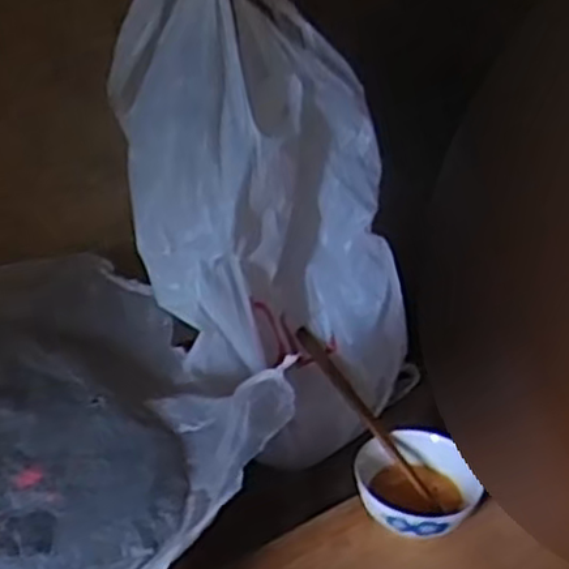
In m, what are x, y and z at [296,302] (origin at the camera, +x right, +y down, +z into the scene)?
(0.014, 0.021, 1.016)

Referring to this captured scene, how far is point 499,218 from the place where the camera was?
110.4 centimetres

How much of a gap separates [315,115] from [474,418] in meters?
0.48

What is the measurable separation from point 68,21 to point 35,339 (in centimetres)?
31.4

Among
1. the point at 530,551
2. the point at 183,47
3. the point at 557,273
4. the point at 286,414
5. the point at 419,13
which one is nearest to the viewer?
the point at 286,414

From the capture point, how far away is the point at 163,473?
69.6 centimetres

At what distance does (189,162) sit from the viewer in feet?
2.75

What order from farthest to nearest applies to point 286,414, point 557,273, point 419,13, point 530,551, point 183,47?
point 419,13 > point 557,273 > point 530,551 > point 183,47 > point 286,414

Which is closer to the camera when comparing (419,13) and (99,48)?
(99,48)

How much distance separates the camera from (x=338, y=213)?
3.251 ft

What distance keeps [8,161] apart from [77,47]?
0.436 ft

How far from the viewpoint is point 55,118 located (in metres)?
0.88

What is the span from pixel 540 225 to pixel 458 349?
24.7 centimetres

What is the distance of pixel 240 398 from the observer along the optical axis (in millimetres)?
751

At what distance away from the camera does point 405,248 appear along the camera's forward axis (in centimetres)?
130.0

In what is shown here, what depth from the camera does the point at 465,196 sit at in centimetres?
117.6

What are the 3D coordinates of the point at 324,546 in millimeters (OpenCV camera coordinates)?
(41, 269, 894)

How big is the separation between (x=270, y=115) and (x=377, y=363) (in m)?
0.31

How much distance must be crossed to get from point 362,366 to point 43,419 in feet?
1.33

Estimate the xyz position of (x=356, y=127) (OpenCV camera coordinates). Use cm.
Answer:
(8.0, -17.5, 98.9)

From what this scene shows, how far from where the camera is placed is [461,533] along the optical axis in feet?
2.98

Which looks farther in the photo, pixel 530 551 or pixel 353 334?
pixel 353 334

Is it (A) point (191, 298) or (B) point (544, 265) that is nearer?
(A) point (191, 298)
